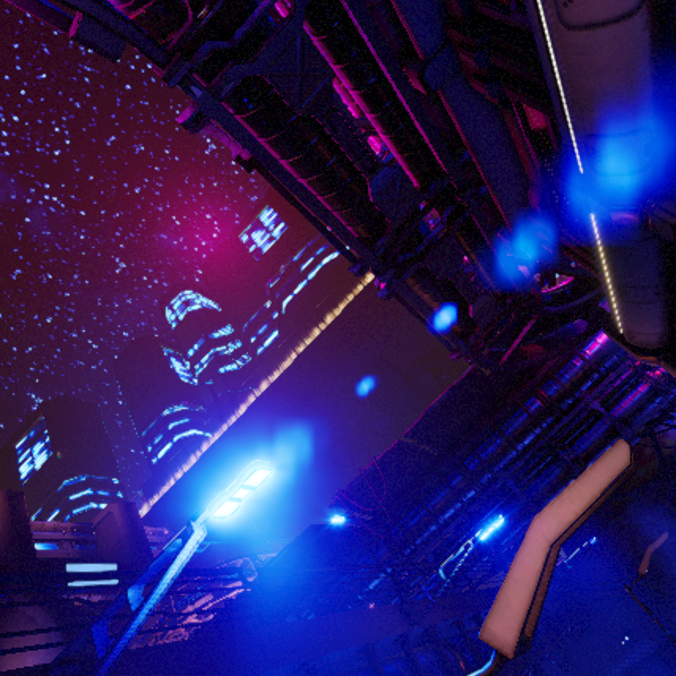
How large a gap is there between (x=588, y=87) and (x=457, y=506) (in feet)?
69.8

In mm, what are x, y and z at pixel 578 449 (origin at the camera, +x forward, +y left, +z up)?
(20385, -10405, -4794)

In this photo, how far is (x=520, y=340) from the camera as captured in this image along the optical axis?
14494mm

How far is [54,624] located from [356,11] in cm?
5854

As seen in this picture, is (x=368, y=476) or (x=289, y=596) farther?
(x=289, y=596)

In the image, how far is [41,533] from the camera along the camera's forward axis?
6995 cm

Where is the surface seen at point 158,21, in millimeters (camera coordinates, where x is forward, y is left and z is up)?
(6273, 1998, 3628)

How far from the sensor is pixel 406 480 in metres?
23.1

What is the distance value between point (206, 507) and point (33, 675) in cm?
253

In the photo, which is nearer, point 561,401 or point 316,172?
point 316,172

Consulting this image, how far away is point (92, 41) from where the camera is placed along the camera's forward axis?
5644 mm

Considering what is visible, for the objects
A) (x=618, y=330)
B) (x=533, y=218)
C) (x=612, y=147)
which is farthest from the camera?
(x=533, y=218)

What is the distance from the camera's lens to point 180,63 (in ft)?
19.8

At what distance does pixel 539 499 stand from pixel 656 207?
18.5 m

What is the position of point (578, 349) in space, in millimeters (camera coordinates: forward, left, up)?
(22578, -11442, -573)

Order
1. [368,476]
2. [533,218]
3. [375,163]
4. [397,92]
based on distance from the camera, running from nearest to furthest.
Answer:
[397,92] < [375,163] < [533,218] < [368,476]

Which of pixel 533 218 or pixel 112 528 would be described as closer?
pixel 533 218

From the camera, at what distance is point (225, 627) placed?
921 inches

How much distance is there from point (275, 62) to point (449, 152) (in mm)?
3759

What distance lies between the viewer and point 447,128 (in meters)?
9.40

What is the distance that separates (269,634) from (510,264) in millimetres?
9097

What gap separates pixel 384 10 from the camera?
754 cm

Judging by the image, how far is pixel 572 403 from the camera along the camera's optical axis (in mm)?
21544
